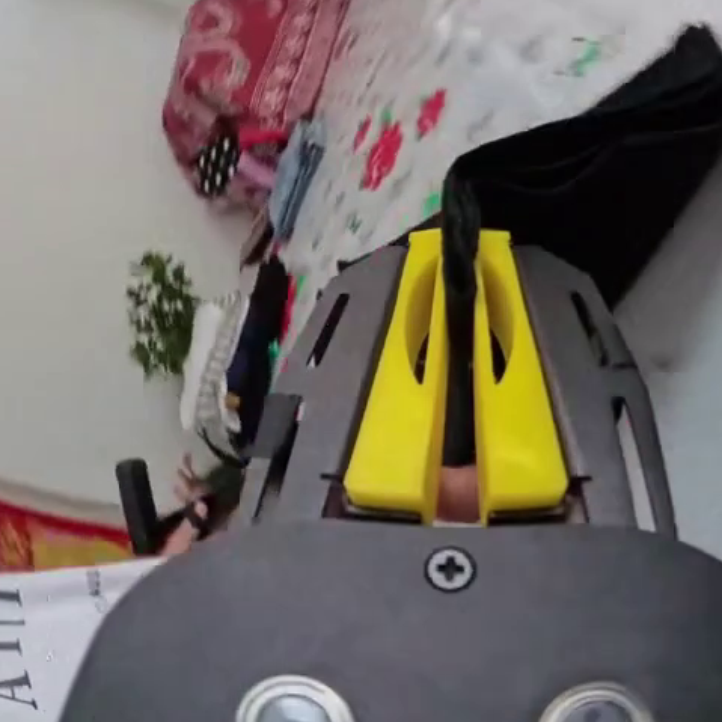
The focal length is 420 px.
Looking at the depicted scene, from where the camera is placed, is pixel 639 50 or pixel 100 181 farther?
pixel 100 181

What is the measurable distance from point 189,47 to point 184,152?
0.58 meters

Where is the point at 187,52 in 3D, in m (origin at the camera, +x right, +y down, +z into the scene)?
(-0.872, -1.329, 1.531)

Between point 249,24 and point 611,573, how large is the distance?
2.23 meters

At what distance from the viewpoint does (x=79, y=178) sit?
1868mm

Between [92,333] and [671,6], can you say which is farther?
[92,333]

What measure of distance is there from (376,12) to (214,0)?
1006mm

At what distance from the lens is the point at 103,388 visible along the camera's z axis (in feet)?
6.58

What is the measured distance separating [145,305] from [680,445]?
181.4 cm

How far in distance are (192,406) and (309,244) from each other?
1.965 feet

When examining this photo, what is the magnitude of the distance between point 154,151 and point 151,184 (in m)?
0.19

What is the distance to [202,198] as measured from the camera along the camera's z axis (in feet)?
6.82

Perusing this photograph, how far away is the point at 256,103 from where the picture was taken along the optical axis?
1.58 m

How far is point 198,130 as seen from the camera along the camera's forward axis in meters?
1.80

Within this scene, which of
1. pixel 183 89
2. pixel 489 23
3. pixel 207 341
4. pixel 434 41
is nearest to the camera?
pixel 489 23

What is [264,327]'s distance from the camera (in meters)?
1.30

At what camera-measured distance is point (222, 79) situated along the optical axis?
1.54 m

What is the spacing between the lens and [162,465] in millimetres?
2127

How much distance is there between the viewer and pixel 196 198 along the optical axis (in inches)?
83.14

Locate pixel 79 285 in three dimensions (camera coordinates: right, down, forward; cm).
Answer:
(-145.0, -28.8, 193.2)

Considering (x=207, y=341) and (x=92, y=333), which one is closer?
(x=207, y=341)

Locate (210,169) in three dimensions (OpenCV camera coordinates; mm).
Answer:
(-769, -879, 1875)

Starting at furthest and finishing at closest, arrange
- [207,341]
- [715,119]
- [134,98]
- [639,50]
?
[134,98] → [207,341] → [639,50] → [715,119]
